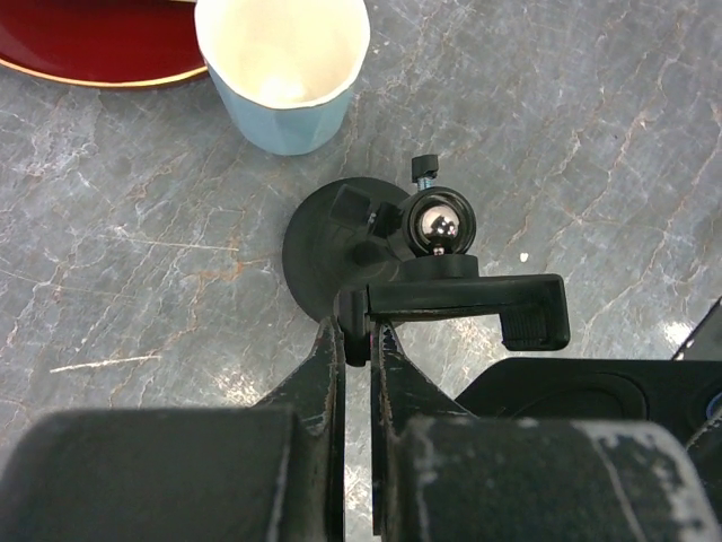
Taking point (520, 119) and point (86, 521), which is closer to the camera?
point (86, 521)

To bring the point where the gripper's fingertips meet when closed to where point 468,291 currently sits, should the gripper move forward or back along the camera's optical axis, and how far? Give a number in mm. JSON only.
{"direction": "back", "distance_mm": 19}

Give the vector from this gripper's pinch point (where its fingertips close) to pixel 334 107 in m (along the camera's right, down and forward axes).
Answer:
(-0.016, -0.105, 0.081)

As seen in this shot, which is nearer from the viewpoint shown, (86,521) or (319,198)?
(86,521)

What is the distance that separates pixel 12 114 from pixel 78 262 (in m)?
0.107

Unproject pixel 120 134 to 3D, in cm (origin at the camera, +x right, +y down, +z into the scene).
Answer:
(-17.0, -9.5, 30.1)

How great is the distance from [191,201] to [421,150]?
0.561ft

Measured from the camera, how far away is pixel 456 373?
1.086 ft

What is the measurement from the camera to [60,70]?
28.2 cm

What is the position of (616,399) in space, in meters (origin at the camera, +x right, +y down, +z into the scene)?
(0.070, 0.035, 0.122)

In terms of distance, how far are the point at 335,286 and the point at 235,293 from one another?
0.232 feet

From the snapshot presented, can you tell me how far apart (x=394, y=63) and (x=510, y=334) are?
0.867 ft

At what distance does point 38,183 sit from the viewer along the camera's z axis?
291mm

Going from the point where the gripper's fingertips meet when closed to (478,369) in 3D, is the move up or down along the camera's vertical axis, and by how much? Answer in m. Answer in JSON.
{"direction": "down", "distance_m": 0.055}

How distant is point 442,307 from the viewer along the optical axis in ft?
0.424

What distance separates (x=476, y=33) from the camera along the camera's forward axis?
0.346 metres

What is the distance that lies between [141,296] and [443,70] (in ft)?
0.908

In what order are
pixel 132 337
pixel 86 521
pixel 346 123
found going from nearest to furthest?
pixel 86 521 → pixel 132 337 → pixel 346 123

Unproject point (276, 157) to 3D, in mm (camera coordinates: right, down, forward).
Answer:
(-65, -83, 317)

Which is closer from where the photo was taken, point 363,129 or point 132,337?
point 132,337

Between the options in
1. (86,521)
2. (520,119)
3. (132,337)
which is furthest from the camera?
(520,119)

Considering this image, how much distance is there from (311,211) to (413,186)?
3.14 inches

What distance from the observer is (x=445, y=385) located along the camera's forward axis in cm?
32.9

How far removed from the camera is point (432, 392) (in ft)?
0.277

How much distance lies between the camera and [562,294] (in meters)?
0.135

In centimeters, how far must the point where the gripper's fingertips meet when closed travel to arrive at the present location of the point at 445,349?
19.4

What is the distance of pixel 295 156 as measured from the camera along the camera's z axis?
0.319m
